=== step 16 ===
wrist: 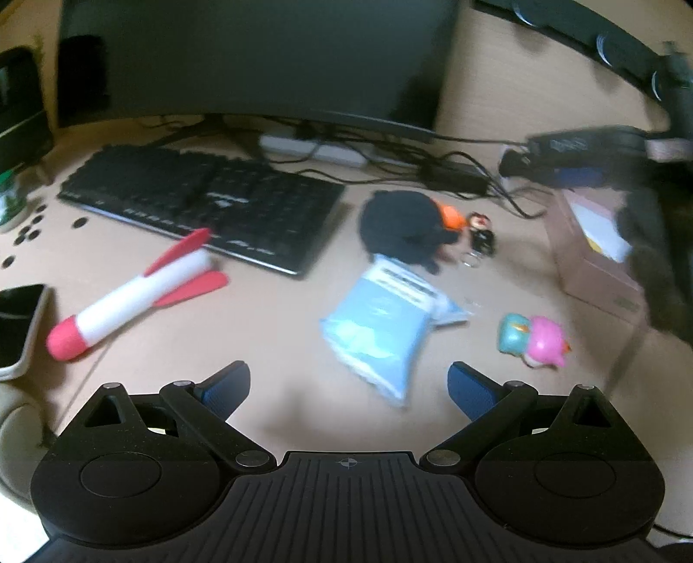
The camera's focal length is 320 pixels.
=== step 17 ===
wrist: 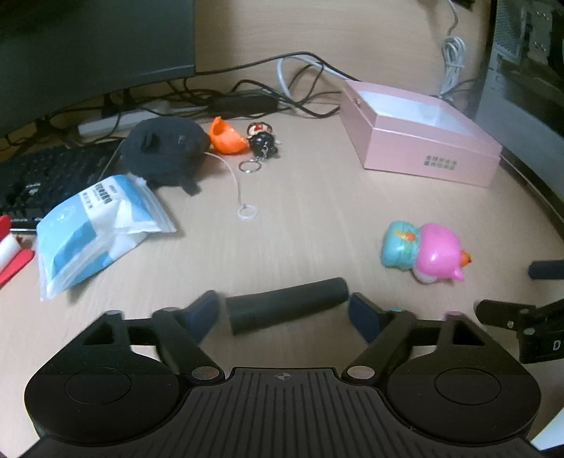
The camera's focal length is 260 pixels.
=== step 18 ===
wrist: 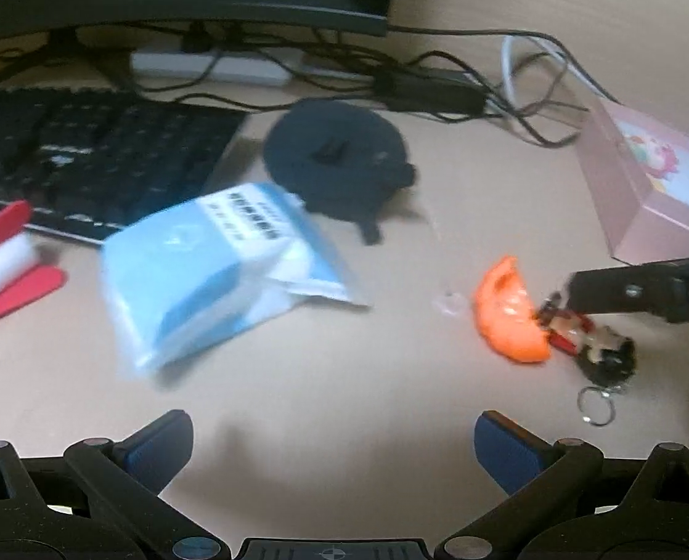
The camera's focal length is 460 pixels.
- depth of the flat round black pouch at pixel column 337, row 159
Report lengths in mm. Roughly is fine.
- 253 mm.
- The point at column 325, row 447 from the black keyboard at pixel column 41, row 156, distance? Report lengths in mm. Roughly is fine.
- 270 mm.
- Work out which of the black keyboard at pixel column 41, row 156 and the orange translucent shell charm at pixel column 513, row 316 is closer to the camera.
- The orange translucent shell charm.
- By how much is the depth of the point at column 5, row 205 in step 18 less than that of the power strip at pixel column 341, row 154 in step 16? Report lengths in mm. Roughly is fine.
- 235 mm.
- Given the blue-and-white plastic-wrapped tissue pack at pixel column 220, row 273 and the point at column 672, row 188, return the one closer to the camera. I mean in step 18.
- The blue-and-white plastic-wrapped tissue pack at pixel column 220, row 273.
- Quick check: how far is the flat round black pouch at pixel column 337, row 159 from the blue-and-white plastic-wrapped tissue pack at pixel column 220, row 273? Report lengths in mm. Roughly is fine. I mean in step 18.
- 101 mm.
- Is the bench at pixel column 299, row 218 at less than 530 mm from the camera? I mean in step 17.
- Yes.
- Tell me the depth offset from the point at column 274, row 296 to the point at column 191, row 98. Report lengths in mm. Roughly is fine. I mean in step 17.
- 264 mm.
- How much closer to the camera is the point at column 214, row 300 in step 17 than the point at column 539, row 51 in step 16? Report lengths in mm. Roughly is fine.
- 207 mm.
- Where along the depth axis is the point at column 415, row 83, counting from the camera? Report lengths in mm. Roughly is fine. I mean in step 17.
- 428 mm.
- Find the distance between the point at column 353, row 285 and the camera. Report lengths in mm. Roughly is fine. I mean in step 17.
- 175 mm.
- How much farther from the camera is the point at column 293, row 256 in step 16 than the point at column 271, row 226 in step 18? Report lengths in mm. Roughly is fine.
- 73 mm.
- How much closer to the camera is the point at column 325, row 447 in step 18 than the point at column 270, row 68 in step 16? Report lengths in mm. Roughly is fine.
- 157 mm.
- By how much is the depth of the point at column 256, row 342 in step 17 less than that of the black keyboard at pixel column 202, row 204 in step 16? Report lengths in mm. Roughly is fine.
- 172 mm.
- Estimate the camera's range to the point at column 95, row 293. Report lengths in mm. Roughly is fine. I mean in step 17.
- 157 mm.
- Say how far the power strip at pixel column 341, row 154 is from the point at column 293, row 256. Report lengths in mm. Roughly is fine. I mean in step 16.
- 259 mm.
